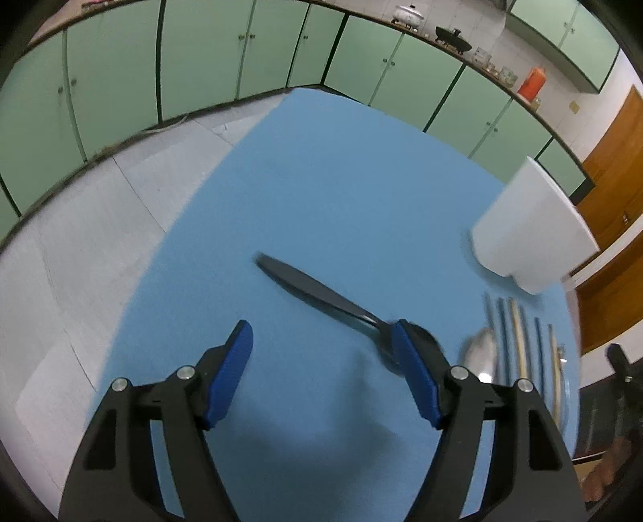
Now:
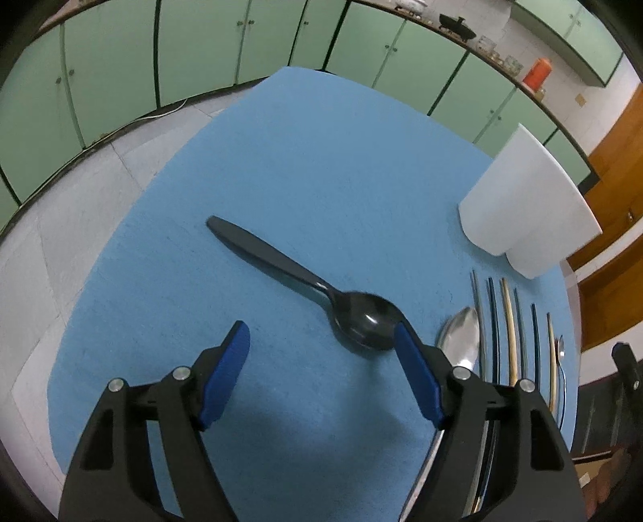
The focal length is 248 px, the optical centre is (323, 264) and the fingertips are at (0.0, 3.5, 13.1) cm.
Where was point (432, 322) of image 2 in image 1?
[455, 341]
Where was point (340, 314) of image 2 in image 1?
[385, 344]
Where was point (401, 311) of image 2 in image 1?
[430, 334]
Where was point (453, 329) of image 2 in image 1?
[473, 348]
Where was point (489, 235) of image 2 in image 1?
[498, 259]
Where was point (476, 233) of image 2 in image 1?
[487, 258]
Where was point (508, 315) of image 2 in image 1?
[517, 331]
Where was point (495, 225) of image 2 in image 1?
[504, 250]
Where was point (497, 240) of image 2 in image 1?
[505, 263]
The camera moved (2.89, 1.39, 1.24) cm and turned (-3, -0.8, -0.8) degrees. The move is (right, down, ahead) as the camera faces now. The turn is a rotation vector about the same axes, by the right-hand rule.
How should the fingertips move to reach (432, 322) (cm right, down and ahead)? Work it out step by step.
In image 1: (455, 341)
Lens distortion: too large to triangulate
Depth by eye ≈ 15.7 cm
Right of the camera ≈ 7.5 cm
Down from the camera ≈ 4.0 cm
Offset = (right, down, depth) - fingertips = (7.5, 4.0, 15.7) - (0.0, 3.5, 13.1) = (7.5, 0.5, 2.6) cm
Would the fingertips close on that exact spot? no
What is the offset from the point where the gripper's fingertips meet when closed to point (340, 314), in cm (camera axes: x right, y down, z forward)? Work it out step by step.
In image 1: (385, 344)
Lens distortion: too large to triangulate
Depth by eye ≈ 13.5 cm
Right of the camera = (x - centre x) · depth / focal length = (340 - 323) · 13.5 / 248 = 0.9 cm
Down from the camera = (y - centre y) · depth / focal length = (314 - 264) · 13.5 / 248 = 2.7 cm
Offset = (right, down, depth) - fingertips = (0.9, 2.7, 13.5) - (0.0, 3.5, 13.1) = (0.9, -0.8, 0.4) cm
Would the fingertips close on that exact spot? maybe
